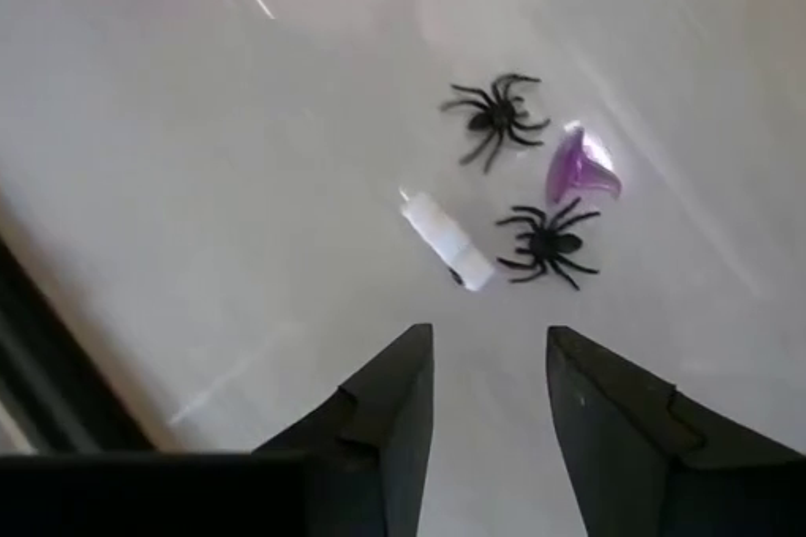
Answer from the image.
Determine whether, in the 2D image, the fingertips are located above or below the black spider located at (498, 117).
The fingertips appear below the black spider located at (498, 117) in the 2D image.
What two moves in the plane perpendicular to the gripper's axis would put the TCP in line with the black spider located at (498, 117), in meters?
The alignment correction needed for the black spider located at (498, 117) in the gripper's own frame is 0.007 meters to the right and 0.041 meters up.
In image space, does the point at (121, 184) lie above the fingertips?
Yes.
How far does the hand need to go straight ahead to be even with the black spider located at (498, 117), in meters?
Only counting the approach direction, the black spider located at (498, 117) is forward of the fingertip plane by 0.074 meters.
